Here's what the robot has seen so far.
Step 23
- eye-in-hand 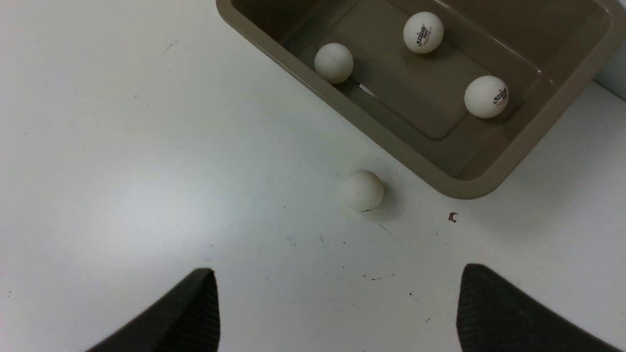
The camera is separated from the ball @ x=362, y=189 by 16.1 inches.
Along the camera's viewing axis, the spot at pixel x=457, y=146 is 17.7 inches out.
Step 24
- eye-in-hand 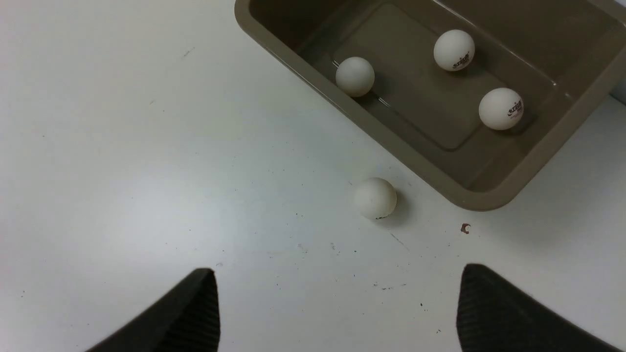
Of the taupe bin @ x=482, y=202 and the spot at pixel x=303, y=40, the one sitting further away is the spot at pixel x=303, y=40.
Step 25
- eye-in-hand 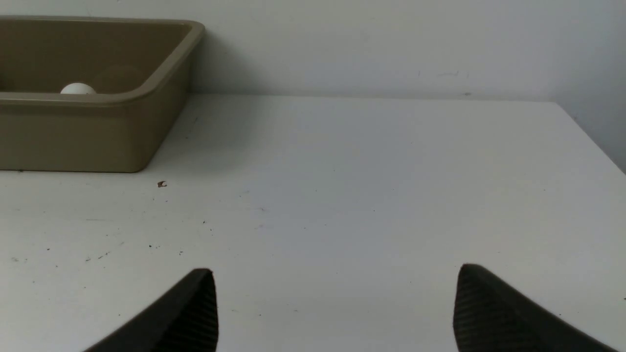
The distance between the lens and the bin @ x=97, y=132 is 15.2 inches.
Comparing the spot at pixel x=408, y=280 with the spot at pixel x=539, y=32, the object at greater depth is the spot at pixel x=539, y=32.
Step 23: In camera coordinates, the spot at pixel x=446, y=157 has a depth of 17.6 inches.
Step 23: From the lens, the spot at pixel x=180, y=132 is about 18.7 inches away.
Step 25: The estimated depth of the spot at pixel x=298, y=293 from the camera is 12.4 inches.
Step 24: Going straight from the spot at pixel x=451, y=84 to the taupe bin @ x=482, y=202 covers 7.1 inches.
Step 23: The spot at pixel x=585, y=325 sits 15.4 inches from the camera.
